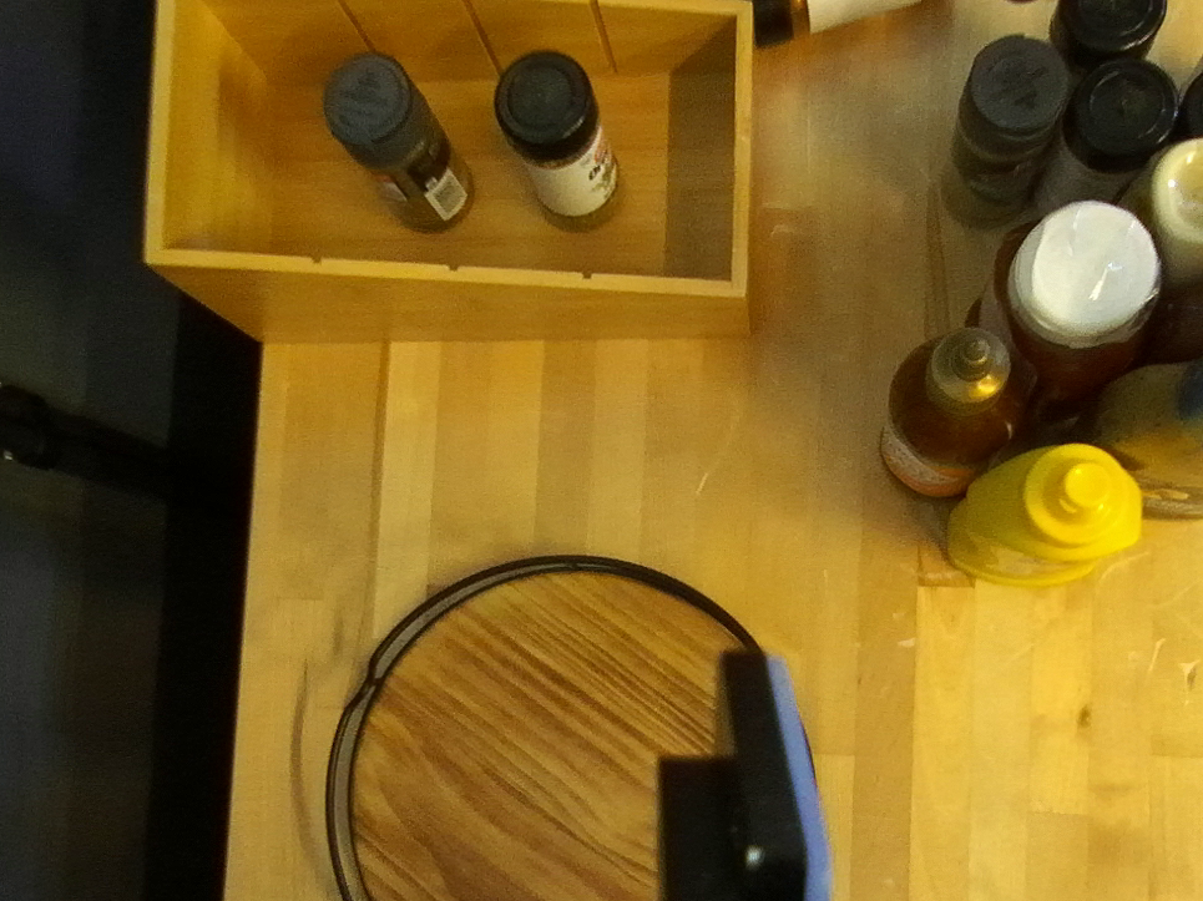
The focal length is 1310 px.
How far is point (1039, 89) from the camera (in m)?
0.555
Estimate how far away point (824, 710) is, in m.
0.658
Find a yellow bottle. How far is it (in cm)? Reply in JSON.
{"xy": [1047, 512], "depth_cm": 51.7}
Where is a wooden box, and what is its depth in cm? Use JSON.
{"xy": [599, 283], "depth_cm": 60.0}
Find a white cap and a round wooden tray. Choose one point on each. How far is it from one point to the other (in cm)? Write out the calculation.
White cap: pixel (1088, 261), depth: about 51.1 cm
Round wooden tray: pixel (540, 686), depth: about 65.4 cm
Difference in the image plane: about 28.3 cm
Depth difference = 65.4 - 51.1 = 14.3 cm
Distance = sqrt(difference in the image plane^2 + depth difference^2) = sqrt(28.3^2 + 14.3^2) = 31.7 cm
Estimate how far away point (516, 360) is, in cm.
69.6
